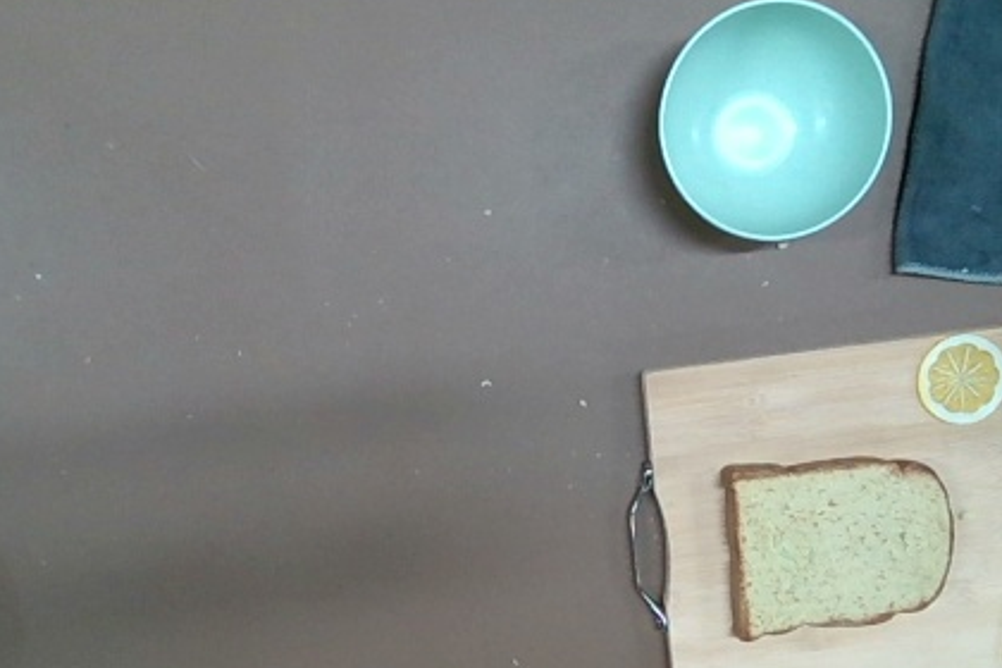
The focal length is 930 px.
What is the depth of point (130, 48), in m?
0.556
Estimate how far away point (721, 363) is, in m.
0.593
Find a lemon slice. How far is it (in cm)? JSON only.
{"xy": [965, 373], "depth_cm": 59.1}
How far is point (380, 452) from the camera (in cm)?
60.3
